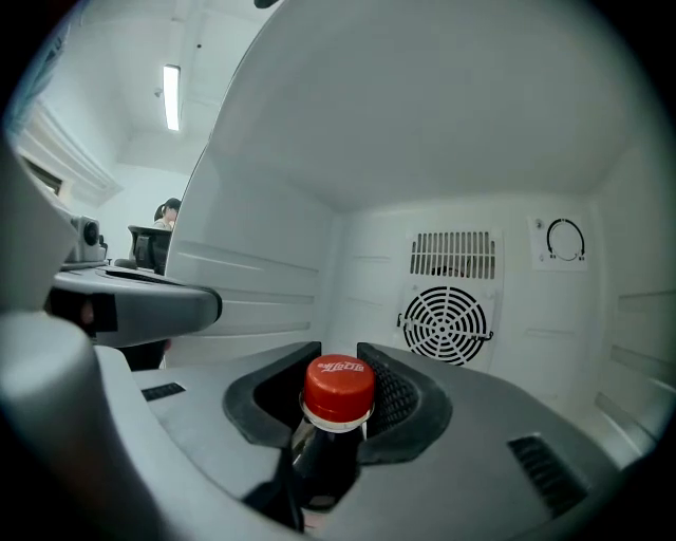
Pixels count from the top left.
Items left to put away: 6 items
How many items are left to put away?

There are 6 items left to put away.

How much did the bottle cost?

Can't tell from the photo.

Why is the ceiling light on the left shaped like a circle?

It isn't a circle; the ceiling light is a long, straight strip.

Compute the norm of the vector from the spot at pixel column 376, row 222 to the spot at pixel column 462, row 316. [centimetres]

15.9

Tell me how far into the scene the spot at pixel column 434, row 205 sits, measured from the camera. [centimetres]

17.0

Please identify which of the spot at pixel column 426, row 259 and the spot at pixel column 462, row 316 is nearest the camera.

spot at pixel column 462, row 316

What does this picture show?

A gripper holds a bottle with a red cap inside a white compartment that has vents on its back wall, with part of a room visible to the left.

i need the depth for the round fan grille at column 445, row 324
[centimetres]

14.5

